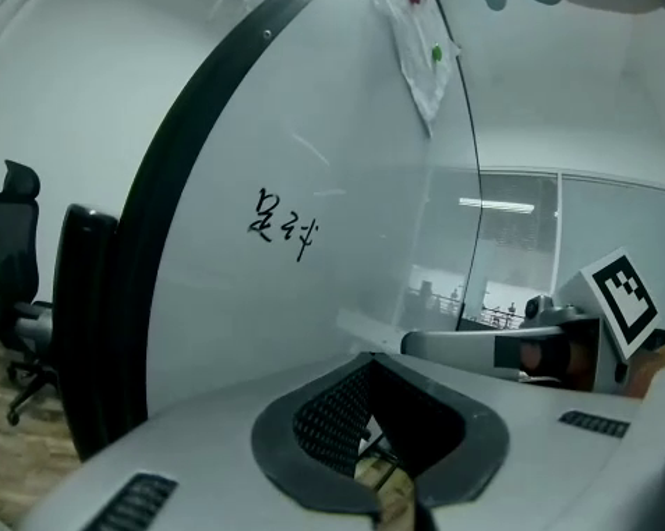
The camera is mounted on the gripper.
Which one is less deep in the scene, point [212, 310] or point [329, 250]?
Going with point [212, 310].
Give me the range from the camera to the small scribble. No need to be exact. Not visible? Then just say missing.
That's 12cm.
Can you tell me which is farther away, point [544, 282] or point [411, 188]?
Farther: point [544, 282]
